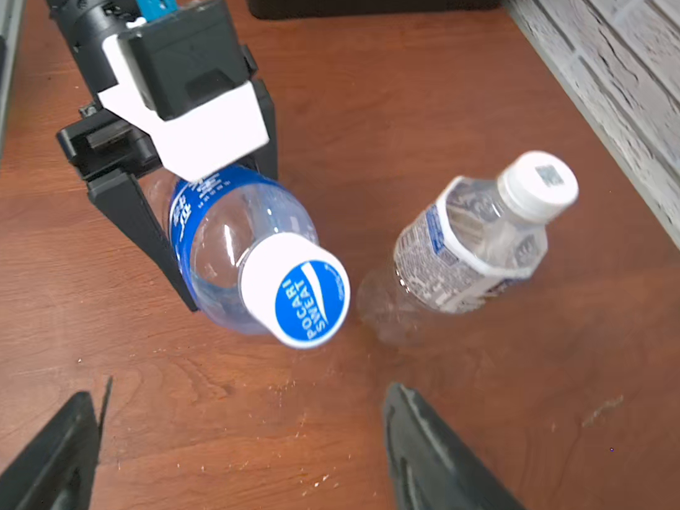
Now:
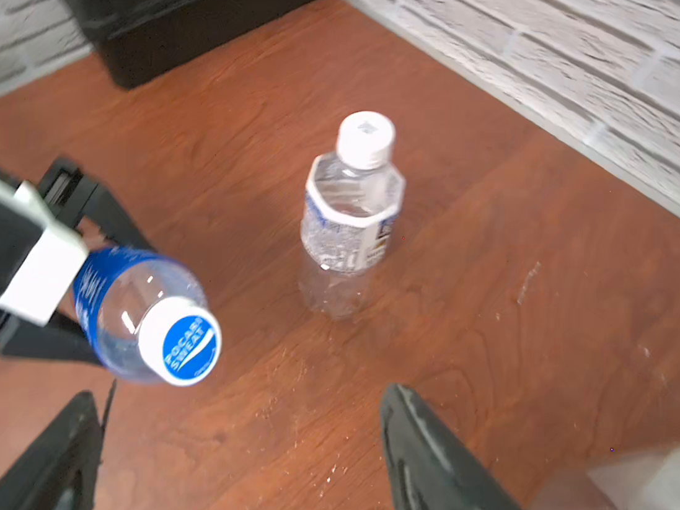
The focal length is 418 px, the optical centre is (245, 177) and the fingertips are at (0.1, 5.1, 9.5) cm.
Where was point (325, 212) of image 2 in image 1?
[448, 239]
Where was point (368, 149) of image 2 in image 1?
[539, 198]
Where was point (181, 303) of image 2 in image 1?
[312, 247]
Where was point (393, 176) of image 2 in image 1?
[531, 237]
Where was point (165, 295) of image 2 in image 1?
[288, 232]
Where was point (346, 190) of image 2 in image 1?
[464, 224]
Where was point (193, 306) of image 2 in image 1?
[325, 256]
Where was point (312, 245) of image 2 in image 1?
[405, 262]
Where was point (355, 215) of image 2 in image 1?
[477, 258]
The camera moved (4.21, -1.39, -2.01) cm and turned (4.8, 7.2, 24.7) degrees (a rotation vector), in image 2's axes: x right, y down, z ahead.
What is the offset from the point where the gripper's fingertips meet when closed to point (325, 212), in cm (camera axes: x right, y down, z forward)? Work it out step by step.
Same point in image 1: (448, 239)
Lens distortion: small
Without the rotation = (448, 239) rotated by (-4.8, -7.2, -24.7) degrees = (403, 194)
Parallax in x = 403 - 325 = 78 px
Pixels from centre = 403 - 245 = 158 px
Depth = (focal length × move right - pixels from centre × move ahead) / parallax = (418 × 4.21 - 158 × (-2.01)) / 78 = (1759.78 - (-317.58)) / 78 = 2077.36 / 78 = 26.6 cm
Right of the camera = (x - centre x) × depth / focal length = (325 - 245) × 26.6 / 418 = 5.1 cm
Down from the camera = (y - centre y) × depth / focal length = (212 - 177) × 26.6 / 418 = 2.2 cm
Offset = (right, down, depth) - fingertips = (5.1, 2.2, 26.6) - (0.1, 5.1, 9.5) = (5.0, -2.9, 17.1) cm
Is that point where the fingertips would close? no
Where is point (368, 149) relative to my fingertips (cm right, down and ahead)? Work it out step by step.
Same point in image 1: (539, 198)
Lens distortion: small
Without the rotation = (539, 198) rotated by (-4.8, -7.2, -24.7) degrees = (458, 124)
Parallax in x = 458 - 368 = 90 px
Pixels from centre = 458 - 245 = 213 px
Depth = (focal length × move right - pixels from centre × move ahead) / parallax = (418 × 4.21 - 213 × (-2.01)) / 90 = (1759.78 - (-428.13)) / 90 = 2187.91 / 90 = 24.3 cm
Right of the camera = (x - centre x) × depth / focal length = (368 - 245) × 24.3 / 418 = 7.2 cm
Down from the camera = (y - centre y) × depth / focal length = (149 - 177) × 24.3 / 418 = -1.6 cm
Offset = (right, down, depth) - fingertips = (7.2, -1.6, 24.3) - (0.1, 5.1, 9.5) = (7.1, -6.7, 14.8) cm
Is that point where the fingertips would close? no
